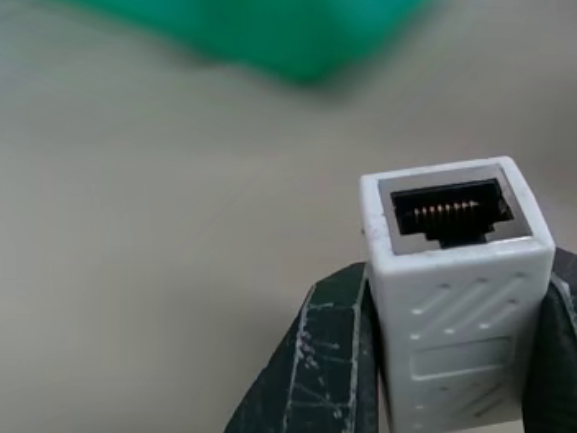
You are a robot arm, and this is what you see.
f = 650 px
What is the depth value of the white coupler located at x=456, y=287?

About 8 cm.

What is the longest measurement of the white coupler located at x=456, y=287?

About 4 cm, I think.

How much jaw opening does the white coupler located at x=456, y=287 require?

Somewhere near 2 cm.

